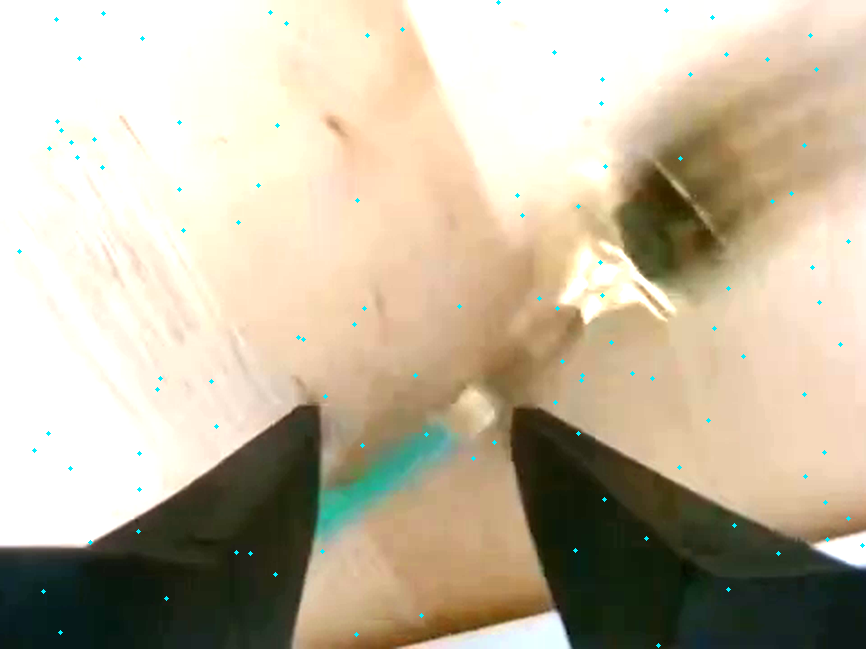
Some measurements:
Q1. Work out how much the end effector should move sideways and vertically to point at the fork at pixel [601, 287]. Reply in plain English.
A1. 2.9cm to the right and 2.8cm up should do it.

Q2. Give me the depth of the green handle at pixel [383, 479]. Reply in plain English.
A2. I'd say 11.4cm.

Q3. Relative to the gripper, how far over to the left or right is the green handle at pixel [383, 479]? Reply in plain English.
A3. From here, 0.7cm to the left.

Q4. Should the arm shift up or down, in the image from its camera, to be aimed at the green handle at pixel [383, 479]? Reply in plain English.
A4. Down.

